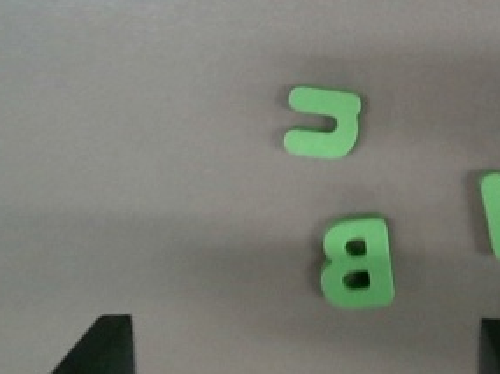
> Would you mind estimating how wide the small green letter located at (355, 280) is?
About 0.9 in.
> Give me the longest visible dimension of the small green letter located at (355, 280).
About 1.3 in.
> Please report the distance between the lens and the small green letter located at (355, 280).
About 9.5 in.
